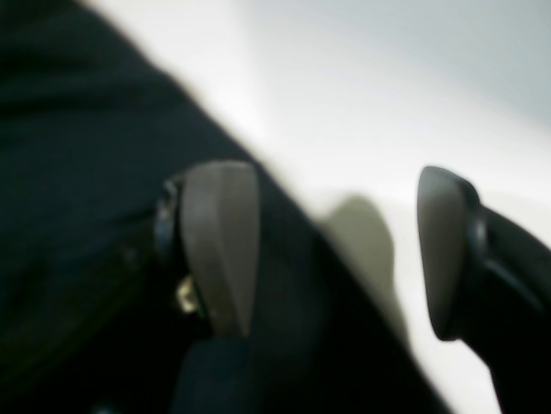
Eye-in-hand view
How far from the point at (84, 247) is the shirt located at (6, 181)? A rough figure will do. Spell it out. Three centimetres
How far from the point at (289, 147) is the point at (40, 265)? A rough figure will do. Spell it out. Eight centimetres
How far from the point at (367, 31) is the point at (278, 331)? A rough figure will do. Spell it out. Twelve centimetres
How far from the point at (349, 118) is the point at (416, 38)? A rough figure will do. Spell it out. Five centimetres
